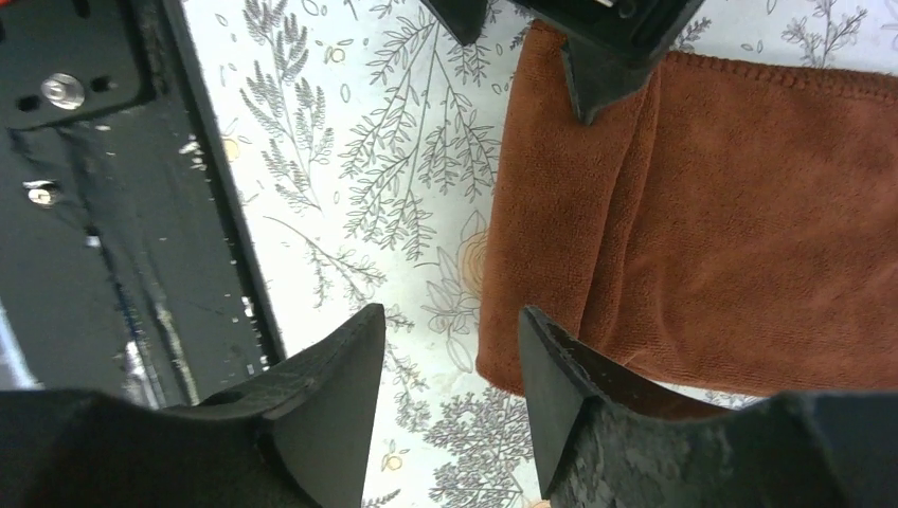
[request] How far should the hand move laterally to line up with the brown towel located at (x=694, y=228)?
(A) right 4.1 in (B) left 4.1 in
[reply] A
[request] Guess how far the brown towel is from the lens.
(A) 4.8 in (B) 2.9 in (C) 1.8 in (D) 7.8 in
[reply] D
